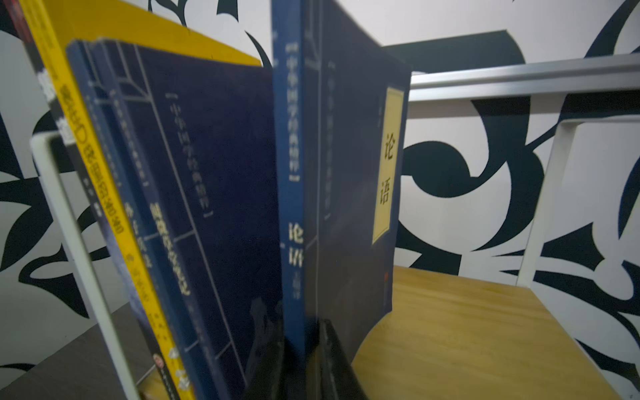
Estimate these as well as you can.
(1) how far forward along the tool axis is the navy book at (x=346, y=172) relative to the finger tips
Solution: 1.1 inches.
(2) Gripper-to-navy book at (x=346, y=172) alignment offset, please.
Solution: Right 0.6 inches / up 2.2 inches.
